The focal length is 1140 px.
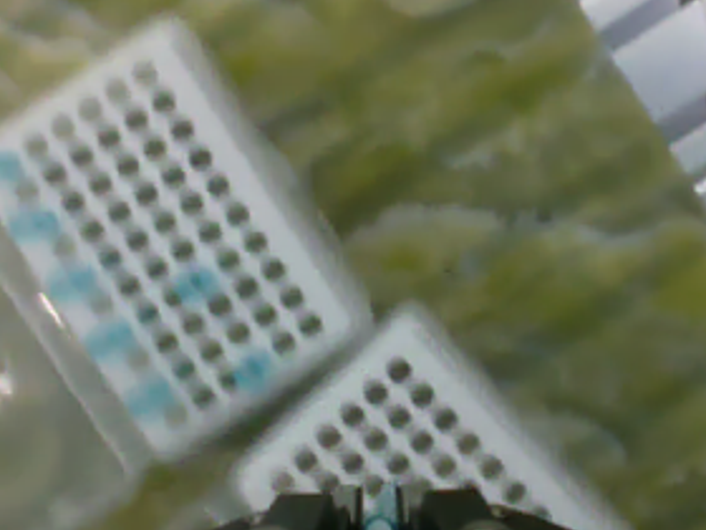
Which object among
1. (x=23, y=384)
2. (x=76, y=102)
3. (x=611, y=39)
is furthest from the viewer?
(x=23, y=384)

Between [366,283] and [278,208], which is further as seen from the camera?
[366,283]

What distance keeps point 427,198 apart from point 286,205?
0.068 meters

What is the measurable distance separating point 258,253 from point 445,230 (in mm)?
82

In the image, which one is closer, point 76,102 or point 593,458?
point 76,102

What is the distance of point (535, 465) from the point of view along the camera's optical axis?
374mm

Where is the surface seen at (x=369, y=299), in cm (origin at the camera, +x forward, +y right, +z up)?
(42.5, 0.6, -1.3)

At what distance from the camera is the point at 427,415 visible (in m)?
0.376

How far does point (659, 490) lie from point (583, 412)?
4.0 cm

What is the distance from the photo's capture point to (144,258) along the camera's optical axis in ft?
1.227

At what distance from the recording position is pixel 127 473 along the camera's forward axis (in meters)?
0.438

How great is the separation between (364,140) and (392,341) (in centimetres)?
8.3

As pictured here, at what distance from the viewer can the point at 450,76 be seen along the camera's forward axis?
41.4 cm

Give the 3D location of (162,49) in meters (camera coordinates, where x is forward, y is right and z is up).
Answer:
(0.363, -0.061, 0.069)

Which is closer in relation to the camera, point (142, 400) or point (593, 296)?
point (142, 400)

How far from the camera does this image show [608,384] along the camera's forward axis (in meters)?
0.423

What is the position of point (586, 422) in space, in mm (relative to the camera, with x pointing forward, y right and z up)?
(425, 87, -58)

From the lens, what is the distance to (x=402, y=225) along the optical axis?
1.384 feet

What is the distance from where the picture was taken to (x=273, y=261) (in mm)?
373

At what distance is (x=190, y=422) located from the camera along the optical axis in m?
0.381

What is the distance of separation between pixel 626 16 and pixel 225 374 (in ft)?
0.631

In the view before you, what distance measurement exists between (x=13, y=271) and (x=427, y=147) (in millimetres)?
156

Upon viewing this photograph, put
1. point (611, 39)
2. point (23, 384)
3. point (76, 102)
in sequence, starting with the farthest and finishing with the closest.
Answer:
1. point (23, 384)
2. point (611, 39)
3. point (76, 102)
